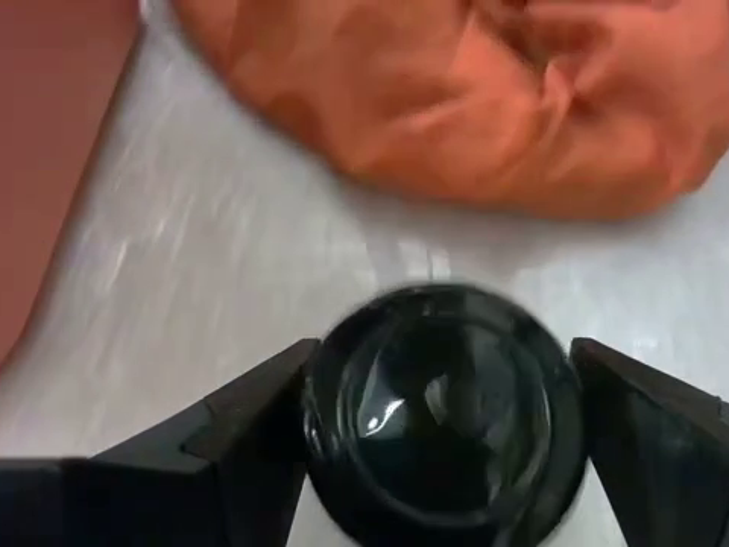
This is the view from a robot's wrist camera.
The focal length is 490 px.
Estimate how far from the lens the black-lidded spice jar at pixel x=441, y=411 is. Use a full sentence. The black-lidded spice jar at pixel x=441, y=411 appears at a camera distance of 7.8 cm.
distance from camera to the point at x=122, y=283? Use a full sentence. The distance from the camera to the point at x=122, y=283 comes out to 20.6 cm.
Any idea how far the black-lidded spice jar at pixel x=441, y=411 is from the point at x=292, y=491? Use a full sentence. Going straight from the black-lidded spice jar at pixel x=441, y=411 to the point at x=292, y=491 covers 3.2 cm.
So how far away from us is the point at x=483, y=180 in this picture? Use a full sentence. The point at x=483, y=180 lies at roughly 18.0 cm from the camera.
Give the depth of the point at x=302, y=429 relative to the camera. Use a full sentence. Seen from the camera, the point at x=302, y=429 lies at a depth of 8.8 cm.
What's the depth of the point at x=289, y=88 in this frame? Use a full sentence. Seen from the camera, the point at x=289, y=88 lies at a depth of 22.0 cm.
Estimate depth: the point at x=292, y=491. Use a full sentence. The estimated depth of the point at x=292, y=491 from the camera is 8.8 cm.
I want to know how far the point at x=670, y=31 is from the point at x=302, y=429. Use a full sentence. The point at x=302, y=429 lies at a distance from the point at x=670, y=31 of about 19.2 cm.
